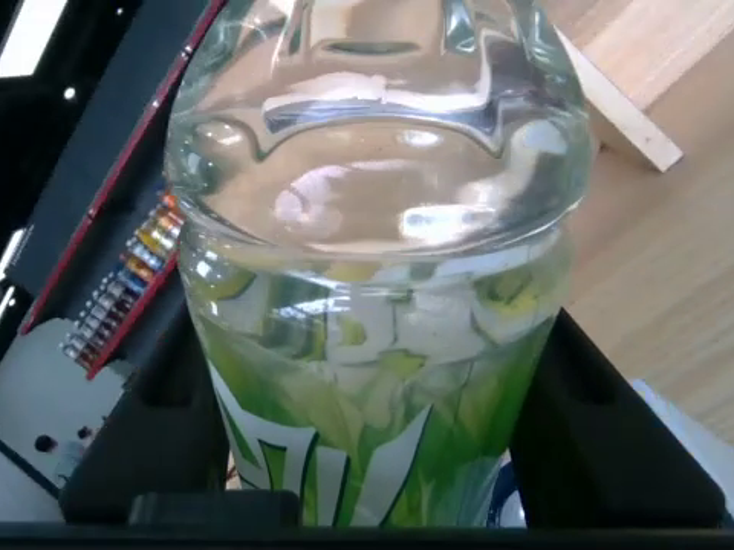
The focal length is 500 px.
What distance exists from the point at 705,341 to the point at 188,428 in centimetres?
27.3

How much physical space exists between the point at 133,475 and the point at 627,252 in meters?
0.354

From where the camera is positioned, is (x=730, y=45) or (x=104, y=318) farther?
(x=104, y=318)

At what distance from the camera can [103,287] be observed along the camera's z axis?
194.1 centimetres

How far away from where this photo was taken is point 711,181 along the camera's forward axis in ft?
1.076

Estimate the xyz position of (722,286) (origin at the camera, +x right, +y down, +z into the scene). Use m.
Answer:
(0.184, 0.006, 0.275)

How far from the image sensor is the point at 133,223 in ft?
6.650

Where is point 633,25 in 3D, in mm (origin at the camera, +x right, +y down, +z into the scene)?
(205, -193, 404)

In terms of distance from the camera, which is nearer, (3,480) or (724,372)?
(724,372)

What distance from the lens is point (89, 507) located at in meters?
0.061

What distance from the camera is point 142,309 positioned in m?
1.985

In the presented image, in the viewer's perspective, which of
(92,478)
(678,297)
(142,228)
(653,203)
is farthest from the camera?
(142,228)

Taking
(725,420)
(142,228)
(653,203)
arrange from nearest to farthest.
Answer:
(725,420) → (653,203) → (142,228)

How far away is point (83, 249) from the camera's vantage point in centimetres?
204.7

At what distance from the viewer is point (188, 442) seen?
72 mm

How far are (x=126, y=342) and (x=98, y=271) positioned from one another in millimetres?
345

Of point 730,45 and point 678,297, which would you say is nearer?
point 678,297

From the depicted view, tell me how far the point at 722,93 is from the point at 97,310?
2.100 metres

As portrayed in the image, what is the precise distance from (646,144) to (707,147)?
35 millimetres

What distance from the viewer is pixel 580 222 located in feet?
1.381

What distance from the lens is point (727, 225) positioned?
0.297 metres

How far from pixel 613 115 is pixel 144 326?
6.674ft

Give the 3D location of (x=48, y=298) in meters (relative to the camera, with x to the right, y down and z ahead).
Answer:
(-1.407, 0.105, 2.113)
